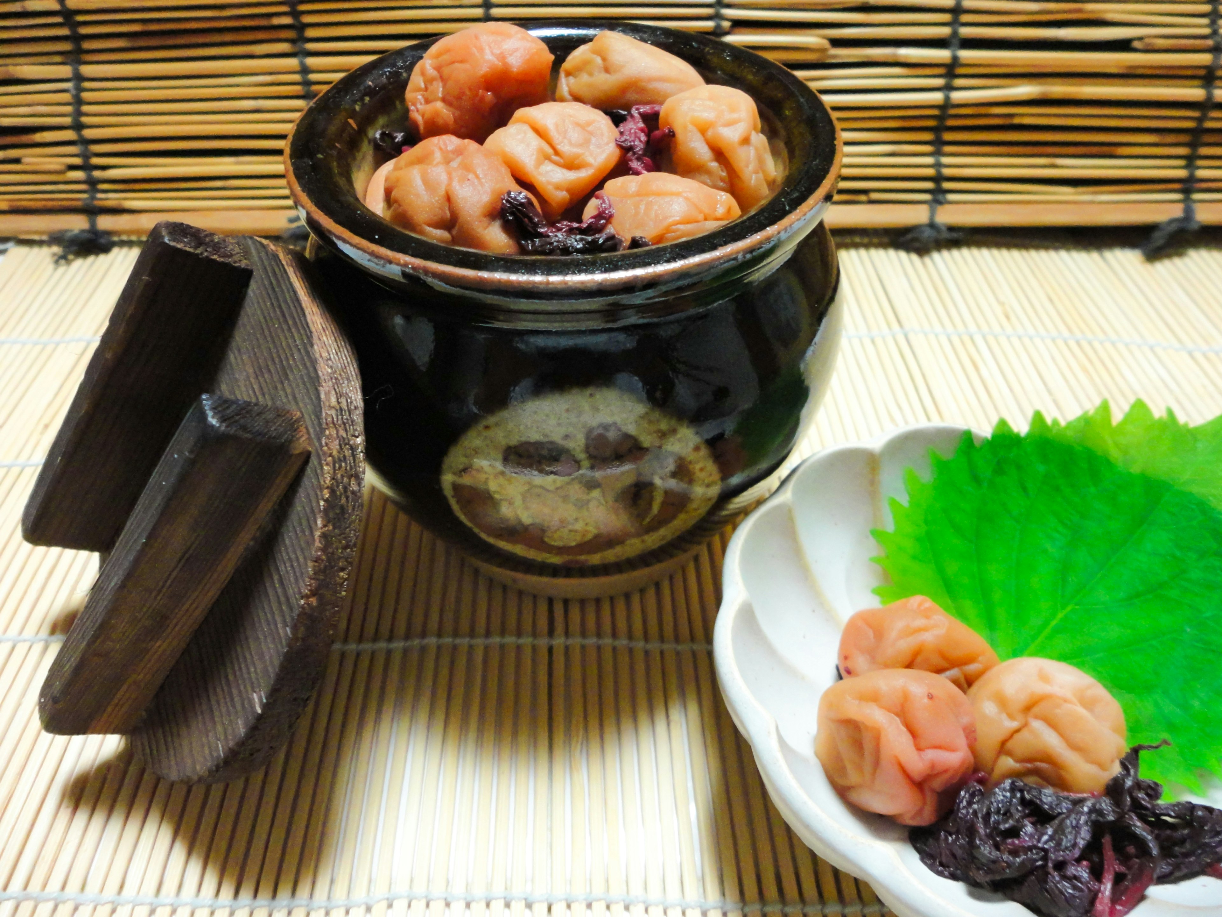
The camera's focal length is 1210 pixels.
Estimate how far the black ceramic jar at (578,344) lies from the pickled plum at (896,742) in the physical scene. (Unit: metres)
0.097

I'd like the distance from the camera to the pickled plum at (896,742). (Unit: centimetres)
22.9

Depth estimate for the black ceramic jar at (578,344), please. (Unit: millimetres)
231

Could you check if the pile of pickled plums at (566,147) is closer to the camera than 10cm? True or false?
False.

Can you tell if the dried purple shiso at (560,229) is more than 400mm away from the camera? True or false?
False.

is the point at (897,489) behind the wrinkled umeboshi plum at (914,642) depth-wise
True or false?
True.

